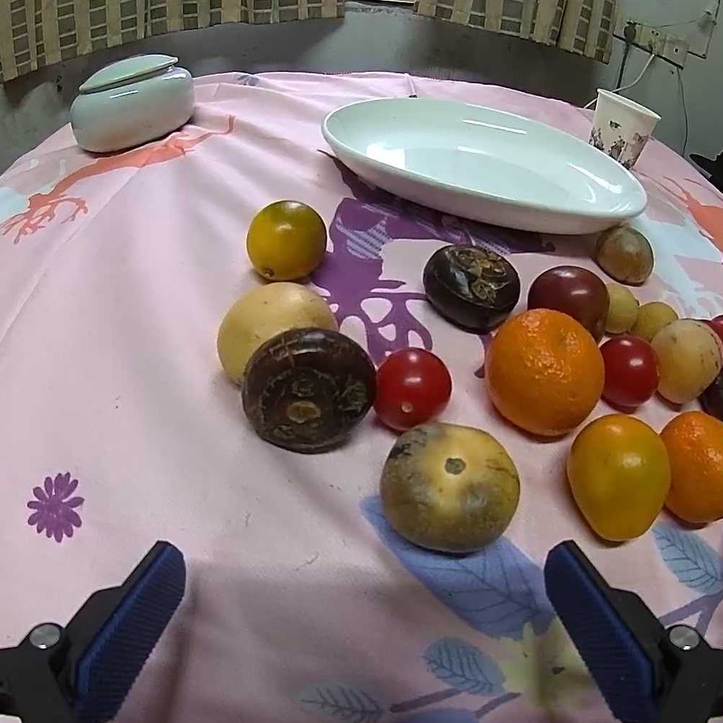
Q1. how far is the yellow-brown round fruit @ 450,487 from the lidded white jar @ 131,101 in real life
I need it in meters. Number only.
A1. 0.439

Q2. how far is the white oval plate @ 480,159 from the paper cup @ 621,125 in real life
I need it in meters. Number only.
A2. 0.170

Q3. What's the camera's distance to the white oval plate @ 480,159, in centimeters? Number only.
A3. 31.8

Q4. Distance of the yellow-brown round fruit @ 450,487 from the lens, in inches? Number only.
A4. 4.6

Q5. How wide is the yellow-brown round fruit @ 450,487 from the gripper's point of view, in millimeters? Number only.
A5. 40

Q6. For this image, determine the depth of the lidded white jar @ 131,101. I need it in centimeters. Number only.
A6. 29.6

